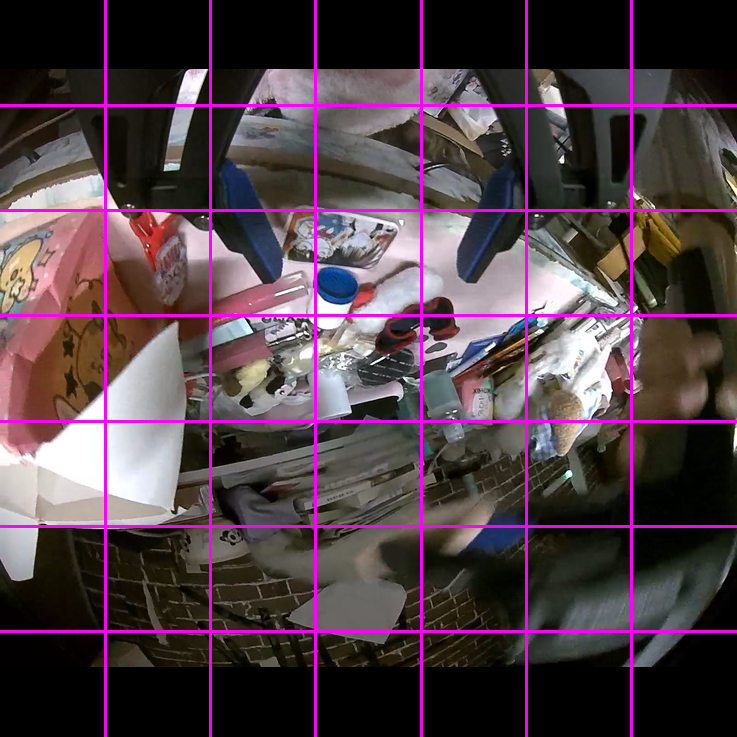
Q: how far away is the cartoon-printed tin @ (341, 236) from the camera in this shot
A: The estimated depth of the cartoon-printed tin @ (341, 236) from the camera is 156 mm.
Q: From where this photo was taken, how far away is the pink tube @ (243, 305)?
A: From where the picture was taken, the pink tube @ (243, 305) is about 174 mm away.
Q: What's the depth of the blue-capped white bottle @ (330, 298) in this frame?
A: The depth of the blue-capped white bottle @ (330, 298) is 173 mm.
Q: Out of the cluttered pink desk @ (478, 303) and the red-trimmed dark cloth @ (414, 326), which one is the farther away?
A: Between the cluttered pink desk @ (478, 303) and the red-trimmed dark cloth @ (414, 326), the greater distance from the camera belongs to the cluttered pink desk.
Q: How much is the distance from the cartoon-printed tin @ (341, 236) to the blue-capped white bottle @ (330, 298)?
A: The distance of the cartoon-printed tin @ (341, 236) from the blue-capped white bottle @ (330, 298) is about 40 mm.
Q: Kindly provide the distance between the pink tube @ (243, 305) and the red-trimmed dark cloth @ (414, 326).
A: The pink tube @ (243, 305) and the red-trimmed dark cloth @ (414, 326) are 124 mm apart.
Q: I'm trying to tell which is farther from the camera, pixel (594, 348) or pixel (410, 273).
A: Between pixel (594, 348) and pixel (410, 273), the one lying at greater depth is pixel (594, 348).
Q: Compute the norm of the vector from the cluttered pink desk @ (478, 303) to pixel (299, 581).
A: Pixel (299, 581) lies at a distance from the cluttered pink desk @ (478, 303) of about 709 mm.
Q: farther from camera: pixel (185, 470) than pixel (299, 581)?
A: No.
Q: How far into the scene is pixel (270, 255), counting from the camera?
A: The distance from the camera to pixel (270, 255) is 102 mm.
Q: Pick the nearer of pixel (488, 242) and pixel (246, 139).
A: The nearer to the camera, of pixel (488, 242) and pixel (246, 139), is pixel (488, 242).
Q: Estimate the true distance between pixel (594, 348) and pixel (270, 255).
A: The vector from pixel (594, 348) to pixel (270, 255) has a length of 447 mm.
